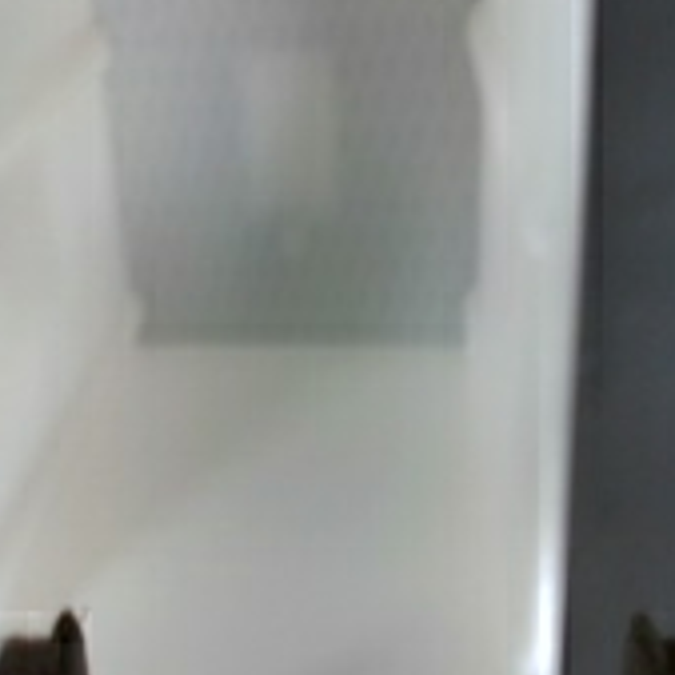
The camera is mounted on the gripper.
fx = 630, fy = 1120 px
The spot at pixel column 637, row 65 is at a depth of 0.169 metres.
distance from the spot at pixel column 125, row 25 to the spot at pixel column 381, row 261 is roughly 0.083 metres
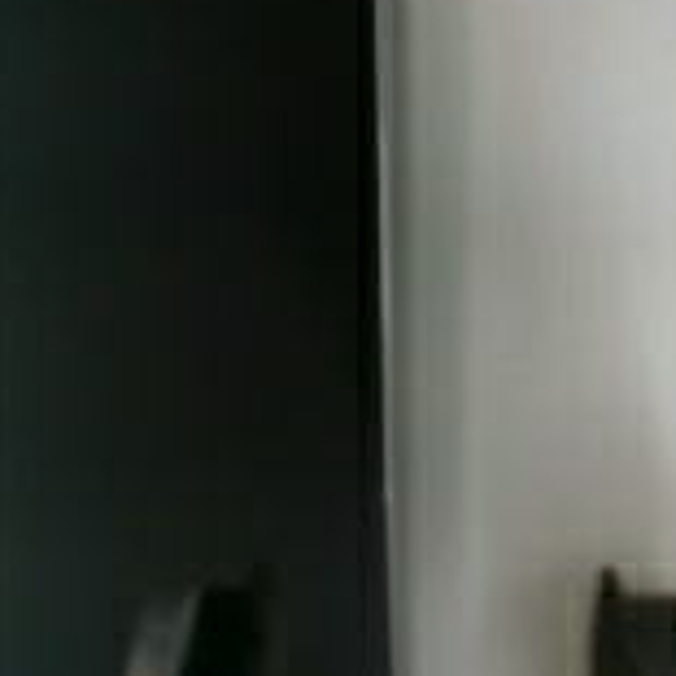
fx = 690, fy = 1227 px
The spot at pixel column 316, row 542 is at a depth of 0.187 metres.
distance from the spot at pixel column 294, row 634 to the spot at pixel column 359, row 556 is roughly 0.024 metres
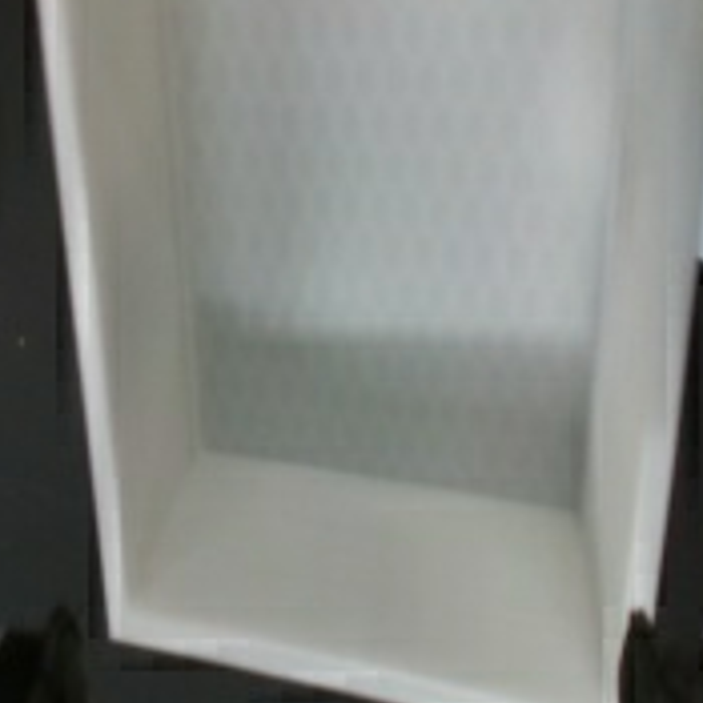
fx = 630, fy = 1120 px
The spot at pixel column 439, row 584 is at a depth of 0.143 metres.
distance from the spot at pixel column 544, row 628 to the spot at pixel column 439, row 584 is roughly 0.022 metres
